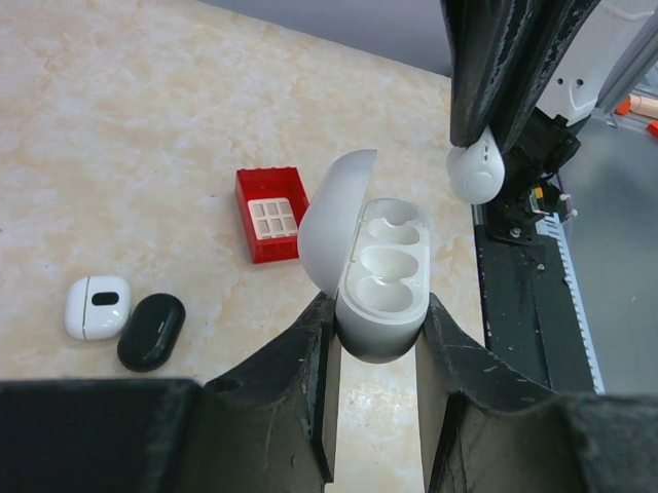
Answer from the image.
farther object (the surface at (443, 175) | the surface at (384, 425)) = surface at (443, 175)
the surface at (368, 224) depth (from camera) (mm) = 134
the surface at (542, 347) z-depth (mm) = 449
the surface at (640, 213)-the surface at (368, 390) closer to camera = surface at (368, 390)
the surface at (640, 213) to the surface at (235, 339) straight line (mm) = 611
est. distance the surface at (368, 390) to the surface at (443, 175) (mm) = 318
